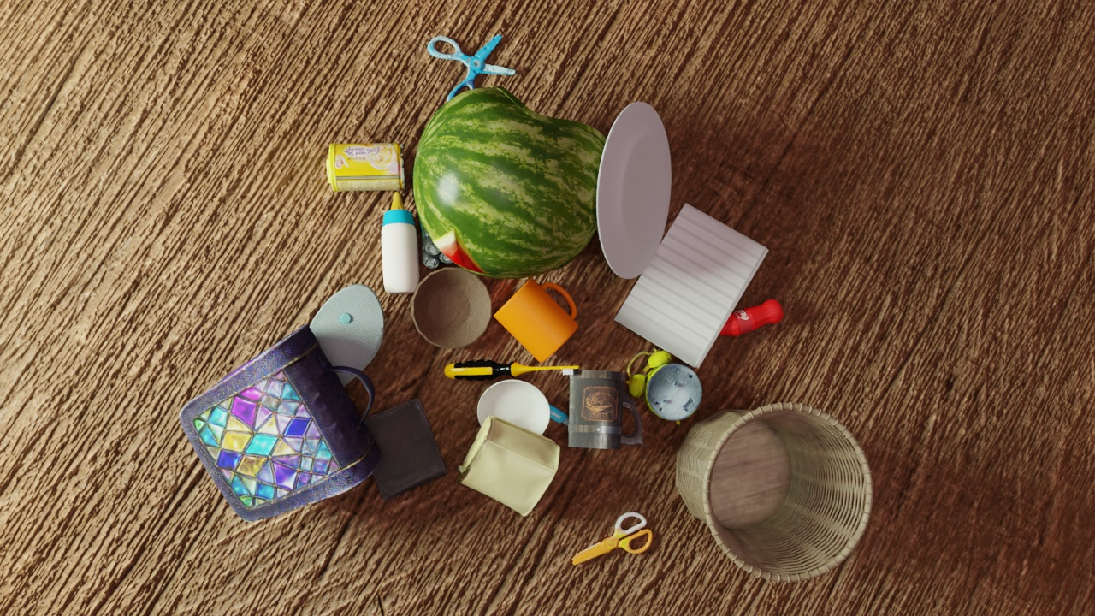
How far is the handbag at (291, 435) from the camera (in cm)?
102.3
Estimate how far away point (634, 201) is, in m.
1.078
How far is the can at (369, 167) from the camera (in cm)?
111.0
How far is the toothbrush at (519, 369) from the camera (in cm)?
111.5
